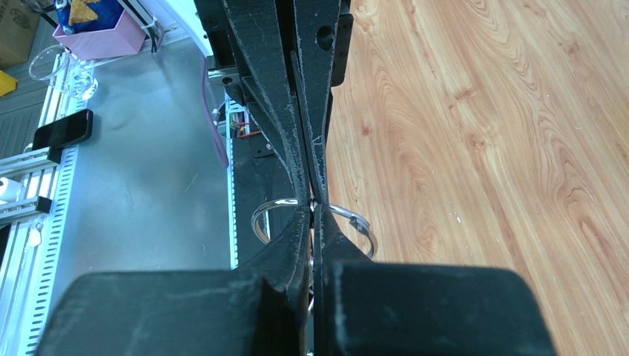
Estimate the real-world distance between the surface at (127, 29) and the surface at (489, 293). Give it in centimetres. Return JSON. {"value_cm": 85.8}
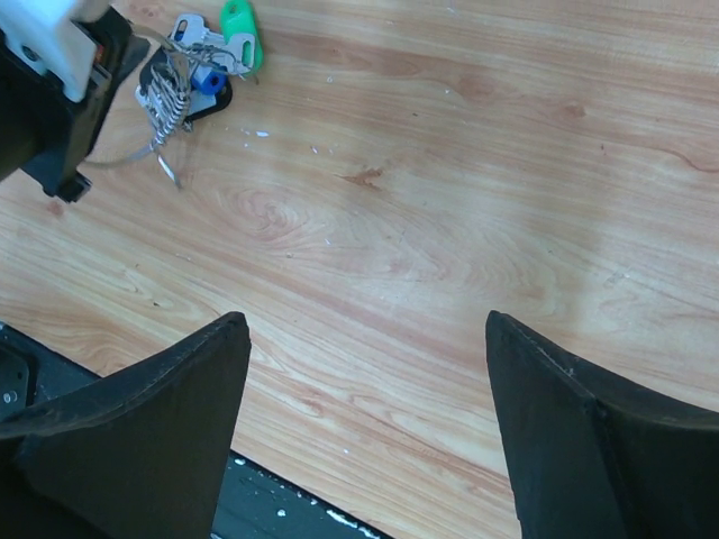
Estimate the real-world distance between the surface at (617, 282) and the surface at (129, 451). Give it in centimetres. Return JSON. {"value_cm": 22.1}
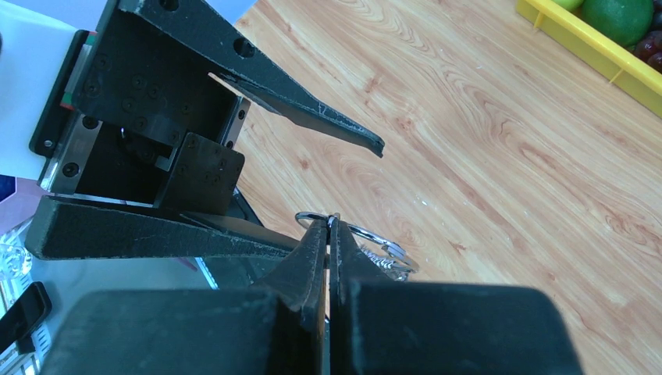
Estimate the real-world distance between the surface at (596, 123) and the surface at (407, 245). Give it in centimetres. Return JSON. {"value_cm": 29.1}
